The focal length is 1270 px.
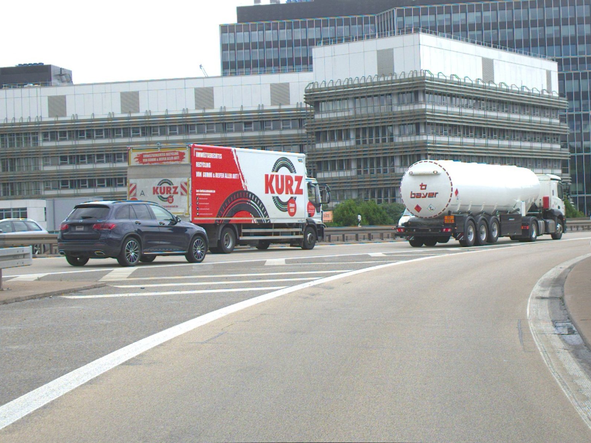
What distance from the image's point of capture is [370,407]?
9699 millimetres

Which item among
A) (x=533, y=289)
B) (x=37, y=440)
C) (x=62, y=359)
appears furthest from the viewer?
(x=533, y=289)

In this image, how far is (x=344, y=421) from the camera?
9.05m

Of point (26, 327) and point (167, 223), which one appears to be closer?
point (26, 327)

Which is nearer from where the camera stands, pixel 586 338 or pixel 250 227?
pixel 586 338

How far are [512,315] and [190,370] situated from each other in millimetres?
7129

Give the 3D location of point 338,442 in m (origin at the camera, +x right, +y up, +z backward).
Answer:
(0.28, -1.43, -8.26)

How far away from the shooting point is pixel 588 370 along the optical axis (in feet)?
39.0

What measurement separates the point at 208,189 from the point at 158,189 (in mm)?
1695

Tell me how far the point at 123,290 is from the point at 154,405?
1257 centimetres

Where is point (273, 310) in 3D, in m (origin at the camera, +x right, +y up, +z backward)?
(-0.32, -1.26, -18.06)

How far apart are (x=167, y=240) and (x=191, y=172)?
8079 millimetres

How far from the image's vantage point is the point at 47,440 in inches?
324

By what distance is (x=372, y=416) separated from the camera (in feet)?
30.2

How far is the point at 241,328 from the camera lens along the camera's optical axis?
50.9 ft

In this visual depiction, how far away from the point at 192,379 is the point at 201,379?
0.08 meters

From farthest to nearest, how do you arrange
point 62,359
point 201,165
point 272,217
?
point 272,217, point 201,165, point 62,359

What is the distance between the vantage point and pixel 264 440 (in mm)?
8254

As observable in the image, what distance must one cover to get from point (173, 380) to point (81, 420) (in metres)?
2.05

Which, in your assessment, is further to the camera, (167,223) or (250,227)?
(250,227)

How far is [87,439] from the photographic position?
8299mm

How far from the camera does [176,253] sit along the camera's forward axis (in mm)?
32416

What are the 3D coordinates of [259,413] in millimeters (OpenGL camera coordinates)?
(-260, -1395, -9271)
